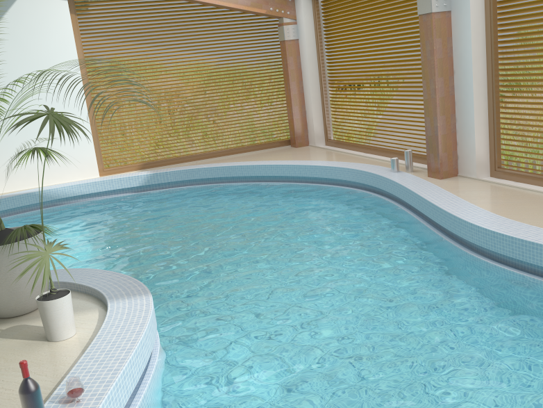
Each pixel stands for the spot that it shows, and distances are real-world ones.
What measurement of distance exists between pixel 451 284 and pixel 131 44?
8.90m

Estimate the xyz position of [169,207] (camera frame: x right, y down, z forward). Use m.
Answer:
(-1.62, 0.06, 9.84)

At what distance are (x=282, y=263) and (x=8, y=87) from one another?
719 cm

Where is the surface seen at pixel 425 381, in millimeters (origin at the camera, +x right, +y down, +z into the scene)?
(979, 1126, 3875)

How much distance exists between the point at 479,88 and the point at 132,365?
5854 mm

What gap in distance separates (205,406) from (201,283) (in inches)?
91.6

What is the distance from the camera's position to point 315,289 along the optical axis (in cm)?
565

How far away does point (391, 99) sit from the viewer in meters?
10.6

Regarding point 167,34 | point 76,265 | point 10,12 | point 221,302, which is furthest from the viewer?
point 167,34

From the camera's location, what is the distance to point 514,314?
183 inches

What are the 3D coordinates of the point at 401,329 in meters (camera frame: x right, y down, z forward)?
(0.98, 0.95, 4.65)

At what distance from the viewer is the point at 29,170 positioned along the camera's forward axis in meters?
11.5

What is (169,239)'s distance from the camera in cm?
795

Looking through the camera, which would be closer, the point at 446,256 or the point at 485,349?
the point at 485,349

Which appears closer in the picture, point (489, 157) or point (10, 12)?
point (489, 157)

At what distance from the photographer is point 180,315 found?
17.8ft

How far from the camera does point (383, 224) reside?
24.6 feet

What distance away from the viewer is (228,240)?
7.57m

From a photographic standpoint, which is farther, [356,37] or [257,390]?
[356,37]

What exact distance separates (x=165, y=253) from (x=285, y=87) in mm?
6477

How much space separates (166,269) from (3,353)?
2454 millimetres

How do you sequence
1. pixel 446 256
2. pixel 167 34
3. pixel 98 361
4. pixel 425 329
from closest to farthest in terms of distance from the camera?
pixel 98 361 → pixel 425 329 → pixel 446 256 → pixel 167 34

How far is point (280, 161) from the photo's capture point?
430 inches
